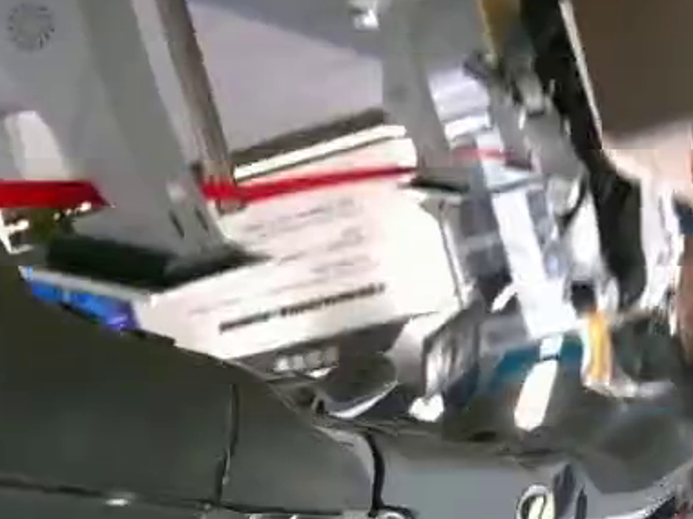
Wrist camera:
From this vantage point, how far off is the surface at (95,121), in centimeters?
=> 147.3 centimeters
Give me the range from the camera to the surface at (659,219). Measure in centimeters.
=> 205.9 centimeters
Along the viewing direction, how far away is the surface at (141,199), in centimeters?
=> 147.4 centimeters
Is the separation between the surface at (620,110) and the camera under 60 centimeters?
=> yep
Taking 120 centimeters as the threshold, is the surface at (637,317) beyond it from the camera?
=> yep
